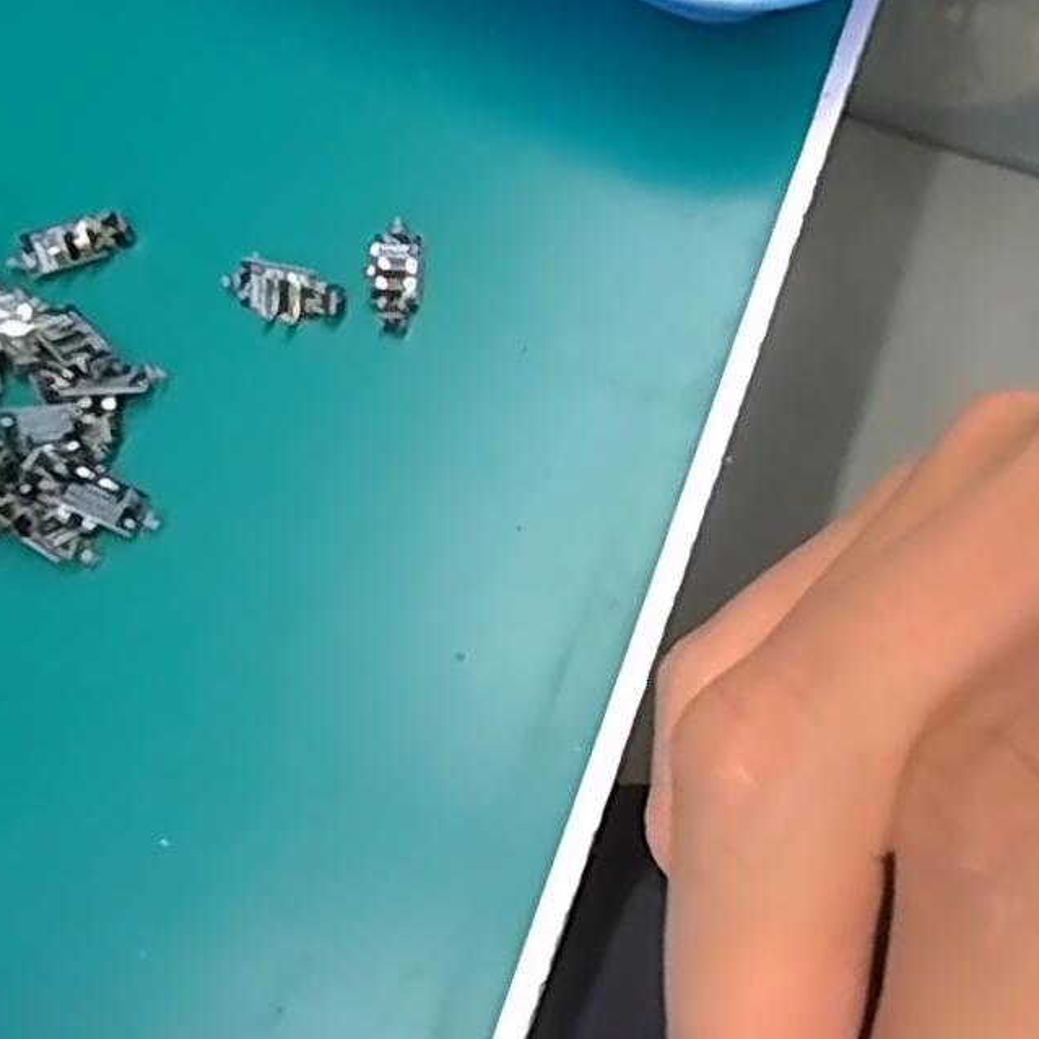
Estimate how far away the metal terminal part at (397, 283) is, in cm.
26.3
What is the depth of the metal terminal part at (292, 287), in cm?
25.9
